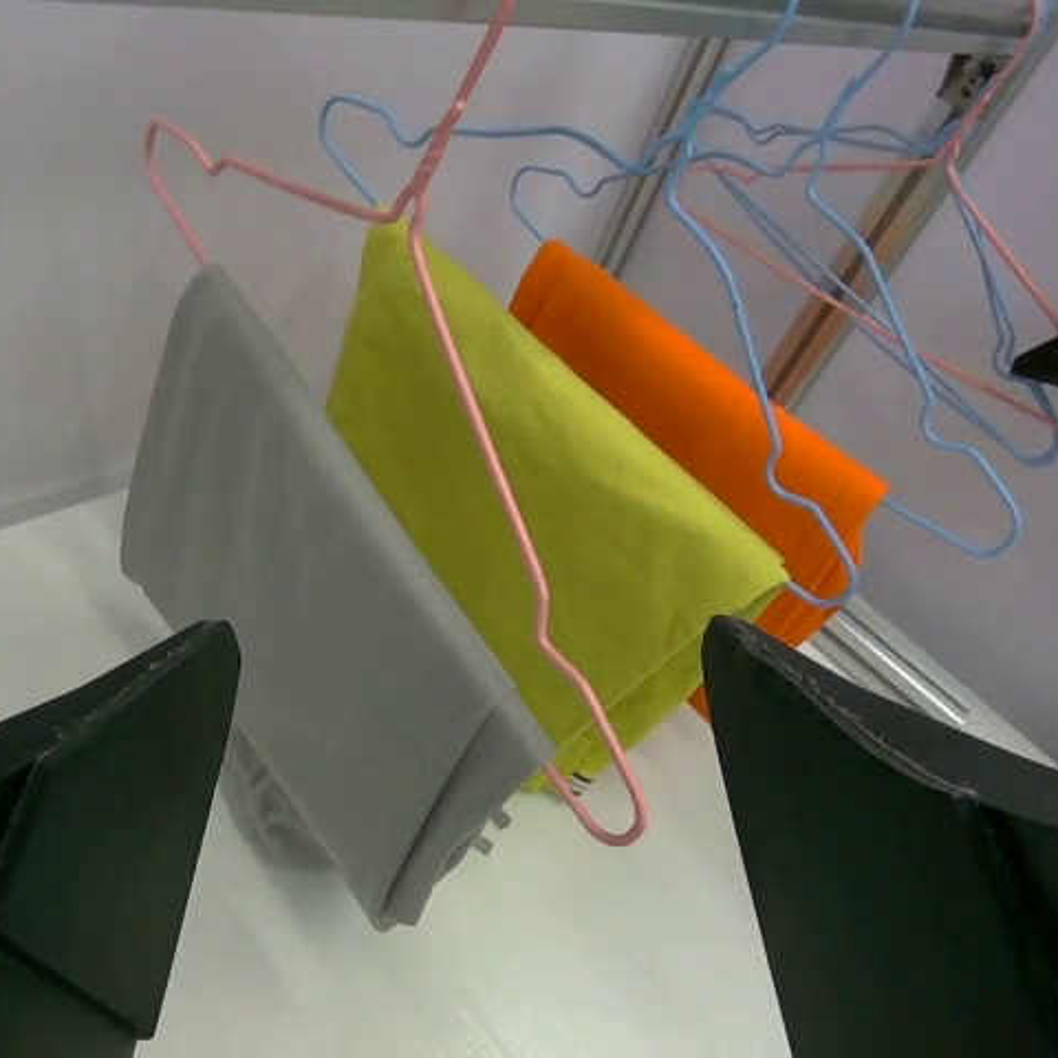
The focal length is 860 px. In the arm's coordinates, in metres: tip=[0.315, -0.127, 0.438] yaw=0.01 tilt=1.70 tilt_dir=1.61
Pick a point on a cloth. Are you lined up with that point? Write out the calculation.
Cloth: pixel (389, 737)
Where the gripper would land if lowered vertically: below the picture
Offset right in the picture ~ 0.017 m
Offset up in the picture ~ 0.111 m
Picture right, in the arm's axes = (cos(yaw), sin(yaw)) = (cos(0.01), sin(0.01)) = (1.000, 0.010)
Picture up, in the arm's axes = (-sin(yaw), cos(yaw)) = (-0.010, 1.000)
Move = offset right * picture right + offset up * picture up = 0.017 * (1.000, 0.010) + 0.111 * (-0.010, 1.000) = (0.016, 0.111) m
Goal = tip + move = (0.315, -0.127) + (0.016, 0.111) = (0.331, -0.016) m
Length of the move = sqrt(0.016**2 + 0.111**2) = 0.112 m
Lined up (within 0.02 m)? 0.112 >= 0.02, so no
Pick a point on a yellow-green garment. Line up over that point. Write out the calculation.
Yellow-green garment: pixel (642, 552)
Where the gripper would land if lowered vertically: below the picture
Offset right in the picture ~ 0.141 m
Offset up in the picture ~ 0.236 m
Picture right, in the arm's axes = (cos(yaw), sin(yaw)) = (cos(0.01), sin(0.01)) = (1.000, 0.010)
Picture up, in the arm's axes = (-sin(yaw), cos(yaw)) = (-0.010, 1.000)
Move = offset right * picture right + offset up * picture up = 0.141 * (1.000, 0.010) + 0.236 * (-0.010, 1.000) = (0.139, 0.237) m
Goal = tip + move = (0.315, -0.127) + (0.139, 0.237) = (0.454, 0.110) m
Length of the move = sqrt(0.139**2 + 0.237**2) = 0.275 m
Lined up before the move (within 0.02 m)? 0.275 >= 0.02, so no
